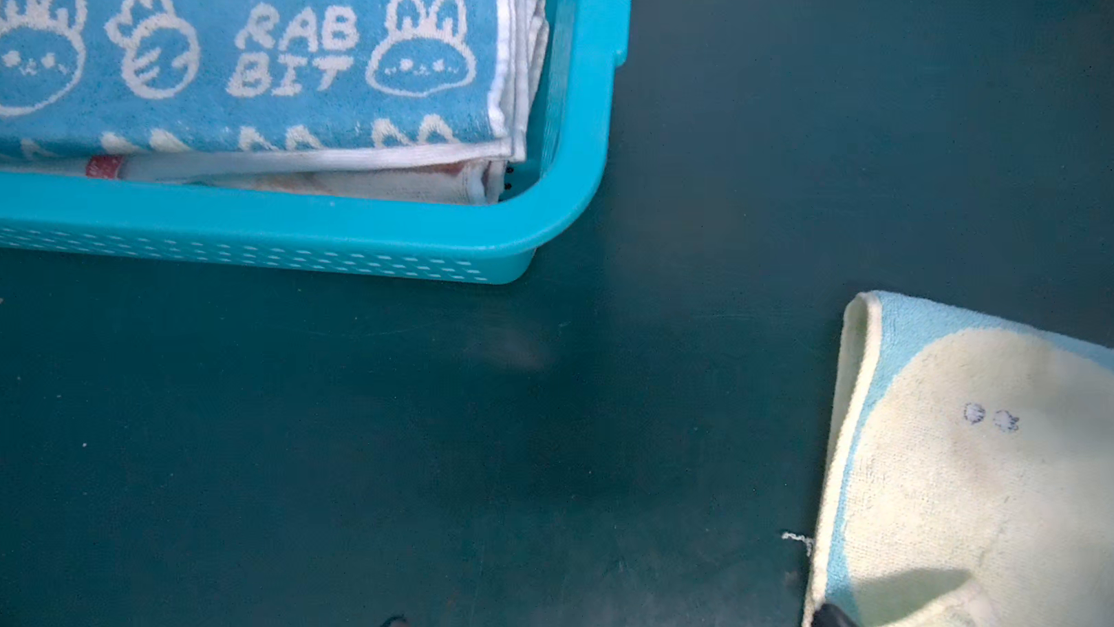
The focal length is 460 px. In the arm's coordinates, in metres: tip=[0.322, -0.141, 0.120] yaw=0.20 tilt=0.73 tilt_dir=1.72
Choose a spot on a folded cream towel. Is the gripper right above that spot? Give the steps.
Folded cream towel: at (384, 177)
Spot straight below the gripper: (593, 549)
Error right in the image: about -0.094 m
Error up in the image: about 0.150 m
Image right, in the arm's axes = (cos(yaw), sin(yaw)) = (cos(0.20), sin(0.20)) = (0.980, 0.199)
Image up, in the arm's axes = (-sin(yaw), cos(yaw)) = (-0.199, 0.980)
Move = error right * image right + error up * image up = -0.094 * (0.980, 0.199) + 0.150 * (-0.199, 0.980) = (-0.122, 0.128) m
Target = tip + move = (0.322, -0.141) + (-0.122, 0.128) = (0.200, -0.013) m
Length of the move = sqrt((-0.122)^2 + 0.128^2) = 0.177 m
Lined up (within 0.02 m)? 0.177 >= 0.02, so no
